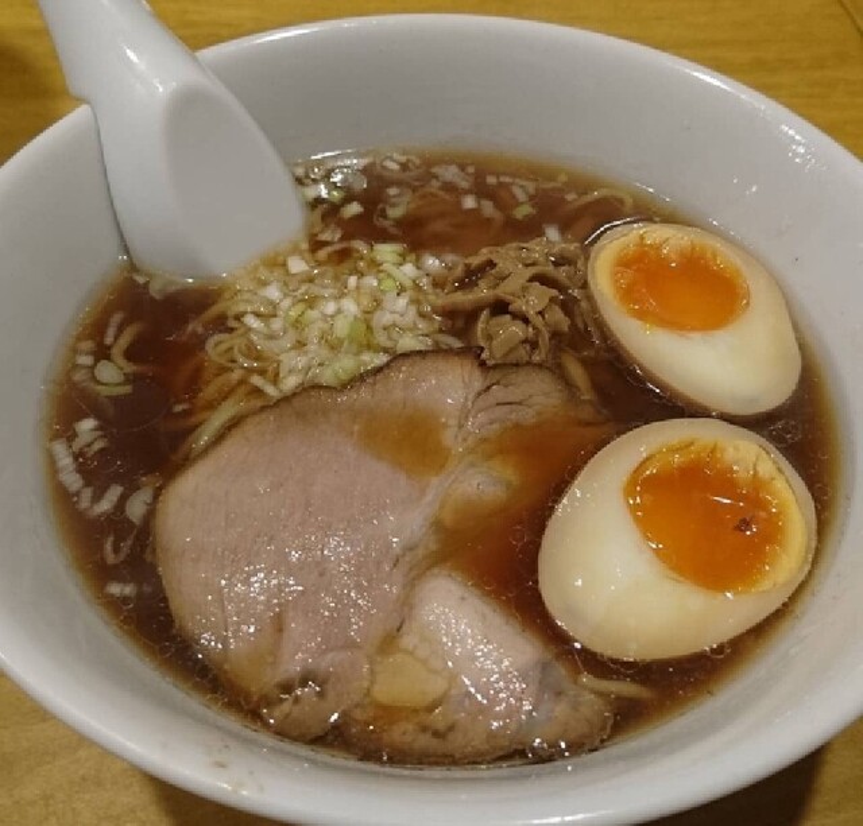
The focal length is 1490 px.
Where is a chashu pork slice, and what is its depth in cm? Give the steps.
Pixel: (332, 526)
Opposite edges: (206, 659), (482, 368)
Size in the image = √((482 − 206)² + (659 − 368)²) = 401 px
Real size ≈ 7.5 cm
Distance = focal length × real size / size in the image = 1490 × 7.5 / 401 = 27.9 cm
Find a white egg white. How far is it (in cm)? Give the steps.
Pixel: (631, 573)
Opposite edges: (542, 597), (809, 497)
Size in the image = √((809 − 542)² + (597 − 497)²) = 285 px
Real size ≈ 5.1 cm
Distance = focal length × real size / size in the image = 1490 × 5.1 / 285 = 26.7 cm
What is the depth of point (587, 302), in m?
0.33
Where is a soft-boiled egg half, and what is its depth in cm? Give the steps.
Pixel: (677, 539)
Opposite edges: (545, 601), (801, 480)
Size in the image = √((801 − 545)² + (601 − 480)²) = 283 px
Real size ≈ 5.2 cm
Distance = focal length × real size / size in the image = 1490 × 5.2 / 283 = 27.4 cm
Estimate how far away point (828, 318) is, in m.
0.32
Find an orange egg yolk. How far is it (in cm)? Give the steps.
Pixel: (718, 515)
Opposite edges: (635, 469), (801, 563)
Size in the image = √((801 − 635)² + (563 − 469)²) = 191 px
Real size ≈ 3.5 cm
Distance = focal length × real size / size in the image = 1490 × 3.5 / 191 = 27.3 cm
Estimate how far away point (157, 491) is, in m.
0.29
